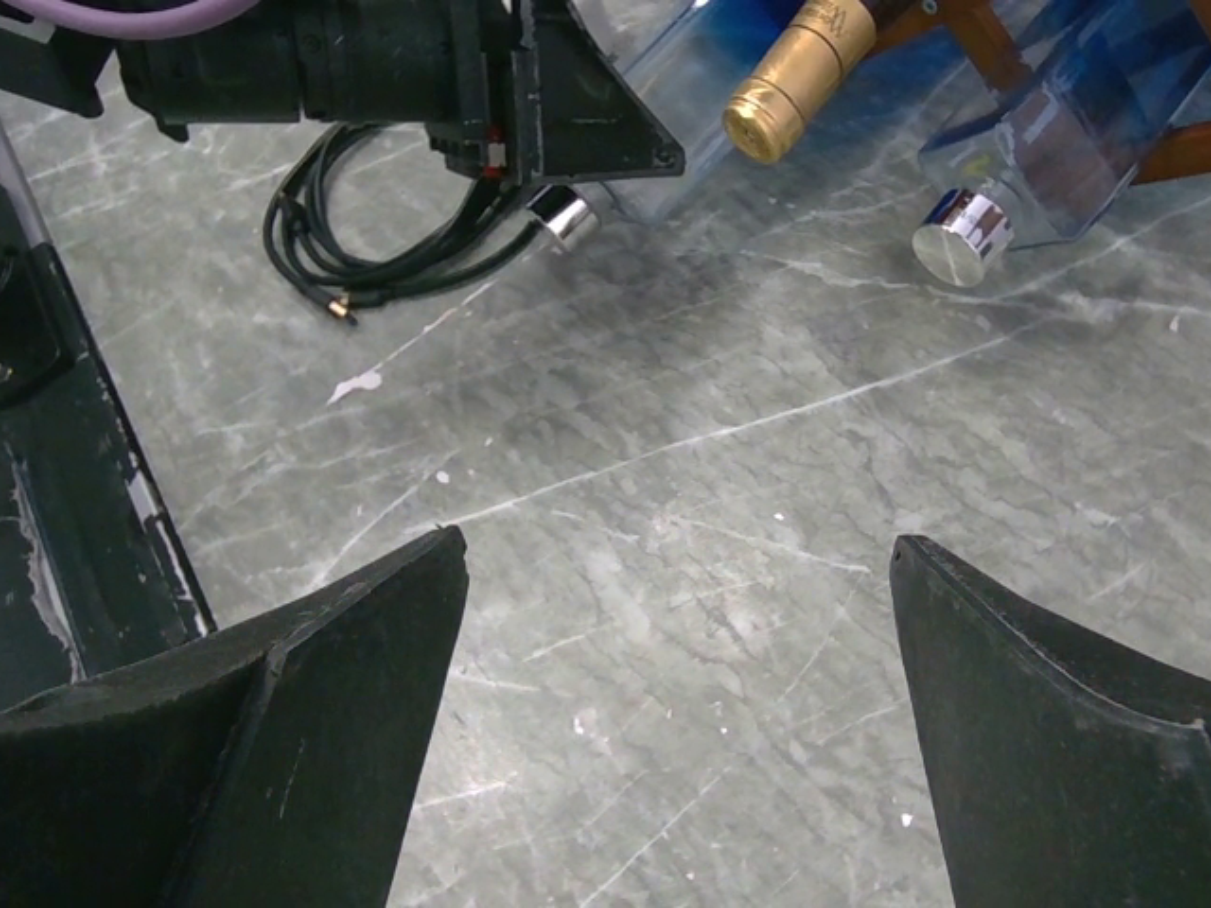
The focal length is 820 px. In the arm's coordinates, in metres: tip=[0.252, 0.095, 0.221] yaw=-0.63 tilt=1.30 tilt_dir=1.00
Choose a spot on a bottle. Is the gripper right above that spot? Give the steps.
Bottle: at (1034, 165)
Where the gripper would land: (788, 702)
Error right in the picture ≈ 0.111 m
Error up in the picture ≈ 0.186 m
Picture right, in the arm's axes = (cos(yaw), sin(yaw)) = (cos(-0.63), sin(-0.63)) = (0.808, -0.589)
Picture up, in the arm's axes = (-sin(yaw), cos(yaw)) = (0.589, 0.808)
Move = error right × picture right + error up × picture up = 0.111 × (0.808, -0.589) + 0.186 × (0.589, 0.808) = (0.199, 0.085) m
New position = tip + move = (0.252, 0.095) + (0.199, 0.085) = (0.451, 0.180) m
Length of the move = √(0.199² + 0.085²) = 0.216 m
Lined up (within 0.02 m)? 0.216 ≥ 0.02, so no
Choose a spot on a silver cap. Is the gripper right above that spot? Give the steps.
Silver cap: at (965, 231)
Where the gripper would land: (788, 702)
Error right in the picture ≈ 0.084 m
Error up in the picture ≈ 0.165 m
Picture right, in the arm's axes = (cos(yaw), sin(yaw)) = (cos(-0.63), sin(-0.63)) = (0.808, -0.589)
Picture up, in the arm's axes = (-sin(yaw), cos(yaw)) = (0.589, 0.808)
Move = error right × picture right + error up × picture up = 0.084 × (0.808, -0.589) + 0.165 × (0.589, 0.808) = (0.165, 0.084) m
New position = tip + move = (0.252, 0.095) + (0.165, 0.084) = (0.417, 0.179) m
Length of the move = √(0.165² + 0.084²) = 0.185 m
Lined up (within 0.02 m)? 0.185 ≥ 0.02, so no
